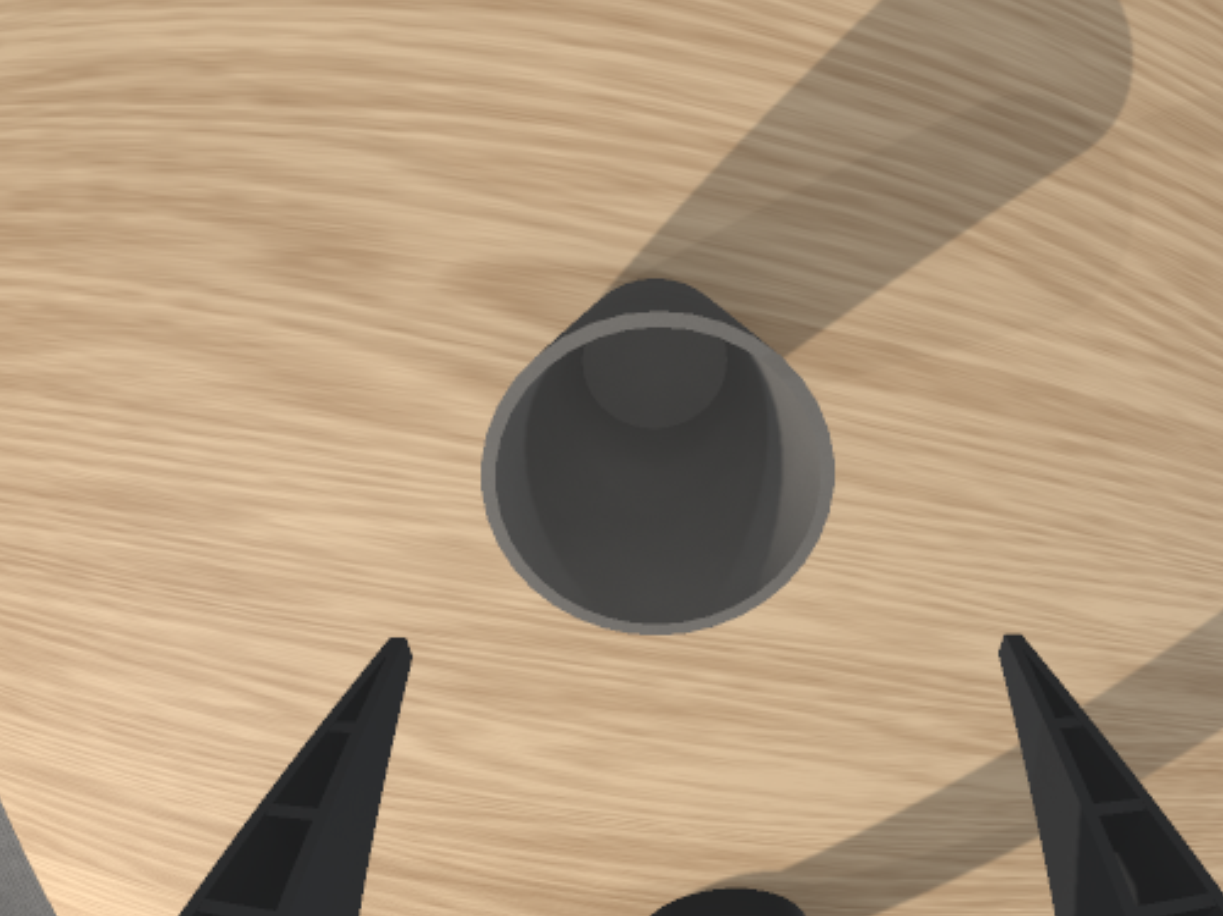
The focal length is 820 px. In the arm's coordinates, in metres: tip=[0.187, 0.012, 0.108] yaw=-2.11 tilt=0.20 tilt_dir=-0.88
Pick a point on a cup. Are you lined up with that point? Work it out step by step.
Cup: at (657, 465)
Spot straight below the gripper: (674, 366)
Offset right in the image: about -0.006 m
Offset up in the image: about -0.023 m
Image right, in the arm's axes = (cos(yaw), sin(yaw)) = (cos(-2.11), sin(-2.11)) = (-0.513, -0.858)
Image up, in the arm's axes = (-sin(yaw), cos(yaw)) = (0.858, -0.513)
Move = offset right * image right + offset up * image up = -0.006 * (-0.513, -0.858) + (-0.023) * (0.858, -0.513) = (-0.017, 0.017) m
Goal = tip + move = (0.187, 0.012) + (-0.017, 0.017) = (0.170, 0.029) m
Distance to move = sqrt((-0.017)^2 + 0.017^2) = 0.024 m
Lined up (within 0.02 m)? 0.024 >= 0.02, so no
